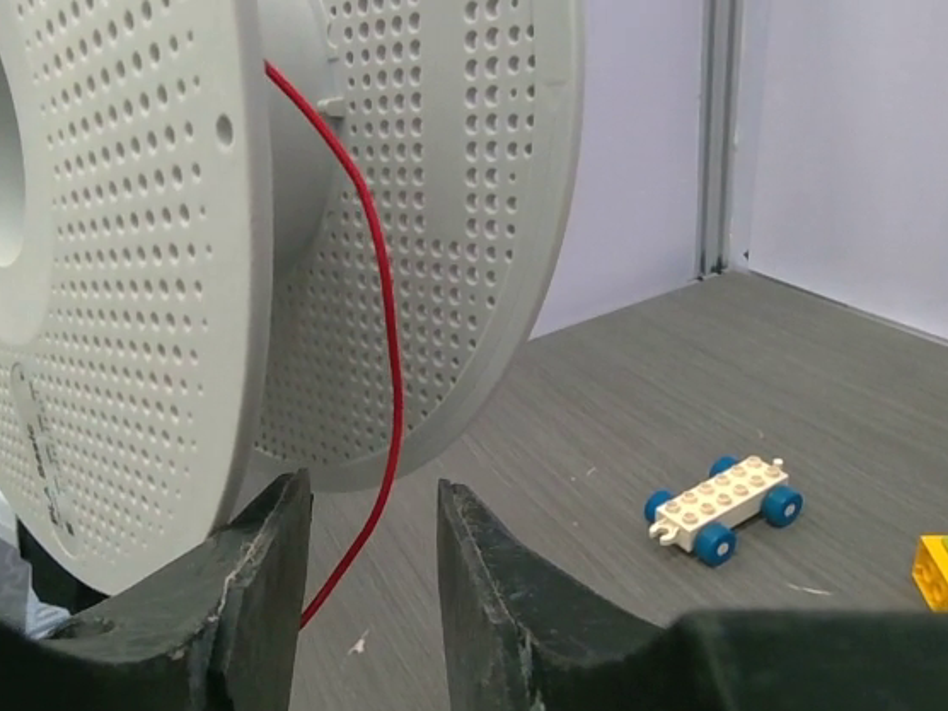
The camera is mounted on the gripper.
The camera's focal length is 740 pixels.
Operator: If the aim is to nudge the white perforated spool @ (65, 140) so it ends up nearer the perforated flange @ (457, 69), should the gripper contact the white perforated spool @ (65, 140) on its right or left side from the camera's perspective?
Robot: left
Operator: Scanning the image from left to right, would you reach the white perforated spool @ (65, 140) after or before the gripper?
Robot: before
